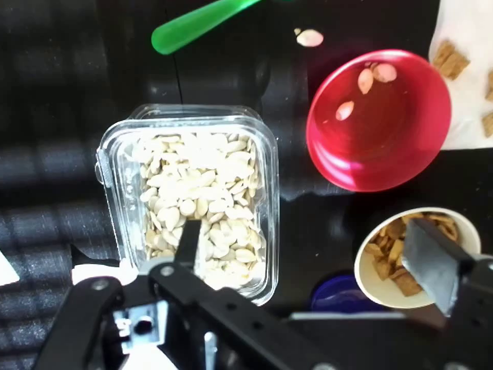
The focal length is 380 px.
Question: Does the pink bowl near column 398, row 133 measure wider than 6 cm across?
Answer: yes

Question: In three-dimensional space, how far apart are the lone pale seed near column 310, row 38 and the pink bowl near column 398, row 133?
Answer: ~12.4 cm

Question: How far off is the pink bowl near column 398, row 133 from whoever took this picture?
Answer: ~35.9 cm

